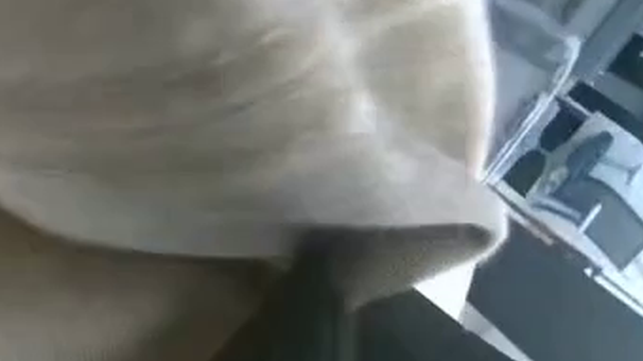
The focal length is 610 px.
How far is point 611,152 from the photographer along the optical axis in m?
2.73

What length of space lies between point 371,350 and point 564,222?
298.2cm

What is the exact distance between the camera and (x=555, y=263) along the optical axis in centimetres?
293.7

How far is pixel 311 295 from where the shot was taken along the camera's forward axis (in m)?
0.09

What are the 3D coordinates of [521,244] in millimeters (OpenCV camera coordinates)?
(949, 307, 3000)

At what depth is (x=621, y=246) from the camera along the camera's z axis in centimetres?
275.6

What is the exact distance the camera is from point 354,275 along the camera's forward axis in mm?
96

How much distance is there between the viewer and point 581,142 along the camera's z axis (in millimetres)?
2783

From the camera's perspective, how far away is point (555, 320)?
9.700ft

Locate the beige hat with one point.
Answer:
(407, 239)

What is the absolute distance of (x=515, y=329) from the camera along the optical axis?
10.024 feet

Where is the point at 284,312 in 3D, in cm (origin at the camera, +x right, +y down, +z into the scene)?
(-0.5, 1.7, 7.9)
